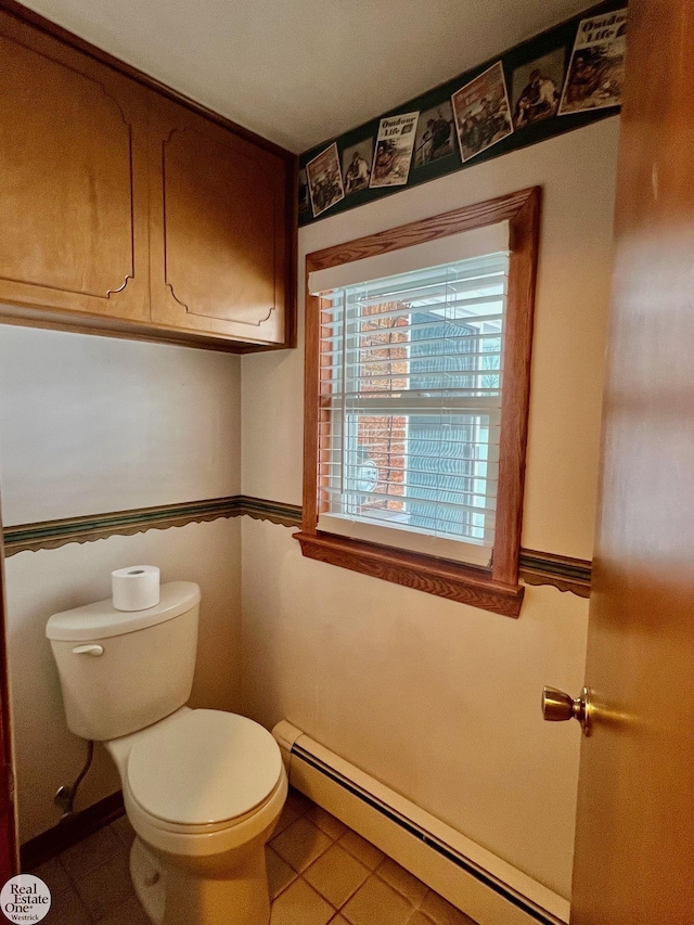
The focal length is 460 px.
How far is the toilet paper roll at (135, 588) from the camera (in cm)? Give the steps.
Edges: (111, 588), (160, 588)
Actual size ≈ 14.9 cm
Size in the image = 160 - 111 = 49 px
Distance from the camera = focal length × actual size / size in the image = 460 × 14.9 / 49 = 139.9 cm
